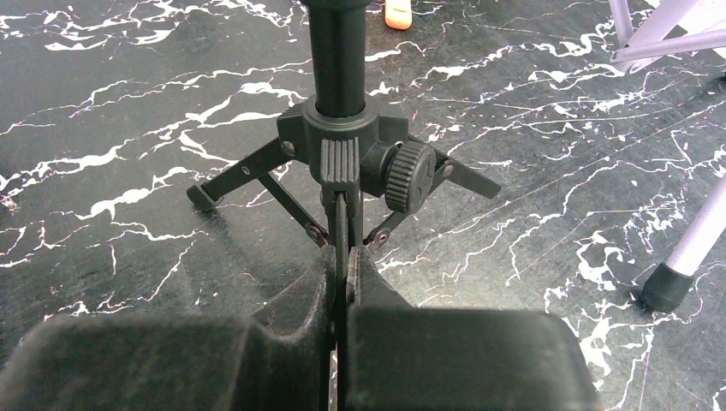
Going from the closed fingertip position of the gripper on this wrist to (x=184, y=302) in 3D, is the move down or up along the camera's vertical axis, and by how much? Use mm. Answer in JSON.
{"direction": "down", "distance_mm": 28}

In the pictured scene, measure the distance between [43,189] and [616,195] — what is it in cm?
36.6

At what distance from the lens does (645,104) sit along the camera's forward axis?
343 millimetres

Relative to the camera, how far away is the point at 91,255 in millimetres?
182

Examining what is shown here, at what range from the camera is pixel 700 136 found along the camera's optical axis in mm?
333

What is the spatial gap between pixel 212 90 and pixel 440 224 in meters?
0.18

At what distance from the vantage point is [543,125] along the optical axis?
299 mm

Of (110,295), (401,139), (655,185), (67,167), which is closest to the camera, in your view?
(401,139)

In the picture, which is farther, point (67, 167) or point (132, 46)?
point (132, 46)

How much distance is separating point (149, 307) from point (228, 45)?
0.659ft

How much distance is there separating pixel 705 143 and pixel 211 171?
41.2 cm

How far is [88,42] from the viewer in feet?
0.84

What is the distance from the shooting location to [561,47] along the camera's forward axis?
369 mm

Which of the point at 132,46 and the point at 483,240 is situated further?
the point at 132,46

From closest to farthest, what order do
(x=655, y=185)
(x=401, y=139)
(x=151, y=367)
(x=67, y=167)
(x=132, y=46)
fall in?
(x=151, y=367) < (x=401, y=139) < (x=67, y=167) < (x=132, y=46) < (x=655, y=185)

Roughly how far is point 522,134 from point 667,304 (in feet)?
0.48

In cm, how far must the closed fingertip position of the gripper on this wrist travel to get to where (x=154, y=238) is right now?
11.0

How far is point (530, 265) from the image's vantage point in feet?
0.74

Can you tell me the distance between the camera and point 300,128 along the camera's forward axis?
12.3 cm

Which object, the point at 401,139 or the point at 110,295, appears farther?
the point at 110,295

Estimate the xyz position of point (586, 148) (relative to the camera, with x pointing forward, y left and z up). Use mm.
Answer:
(294, -177, 48)

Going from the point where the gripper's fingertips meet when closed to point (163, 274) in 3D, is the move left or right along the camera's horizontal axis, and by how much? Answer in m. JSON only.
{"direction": "left", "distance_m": 0.092}

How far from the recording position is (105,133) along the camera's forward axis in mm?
220

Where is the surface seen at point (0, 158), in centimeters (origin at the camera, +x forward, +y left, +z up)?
(20.0, 19.7, 2.7)

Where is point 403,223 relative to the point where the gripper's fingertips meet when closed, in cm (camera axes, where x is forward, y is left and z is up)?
(7.6, -3.2, 0.9)

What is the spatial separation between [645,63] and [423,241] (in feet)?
0.82

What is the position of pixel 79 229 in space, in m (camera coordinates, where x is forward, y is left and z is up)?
(0.188, 0.145, -0.010)
